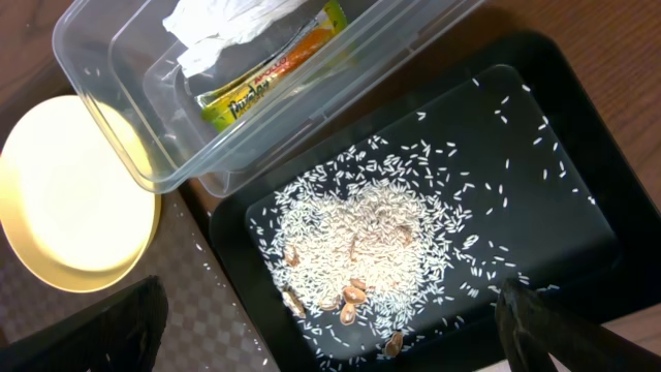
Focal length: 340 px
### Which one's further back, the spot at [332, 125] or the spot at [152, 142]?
the spot at [332, 125]

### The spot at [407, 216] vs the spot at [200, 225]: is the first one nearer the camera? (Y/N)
Y

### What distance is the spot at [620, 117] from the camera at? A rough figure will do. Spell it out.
twenty-three centimetres

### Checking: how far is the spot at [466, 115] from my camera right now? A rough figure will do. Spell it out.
twenty-five centimetres

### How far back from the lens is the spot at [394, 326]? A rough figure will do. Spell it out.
twenty-seven centimetres

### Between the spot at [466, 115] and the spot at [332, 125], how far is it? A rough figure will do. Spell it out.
ten centimetres

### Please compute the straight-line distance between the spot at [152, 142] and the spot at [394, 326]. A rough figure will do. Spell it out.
twenty-three centimetres

